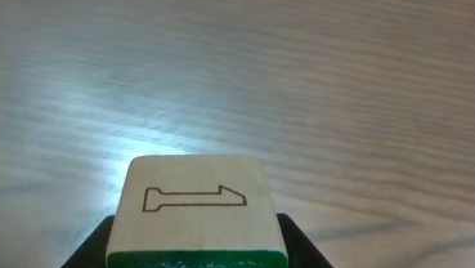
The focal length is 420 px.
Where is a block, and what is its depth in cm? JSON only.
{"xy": [195, 254], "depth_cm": 6.8}
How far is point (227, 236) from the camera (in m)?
0.070
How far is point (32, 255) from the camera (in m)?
0.246
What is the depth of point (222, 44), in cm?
21.3
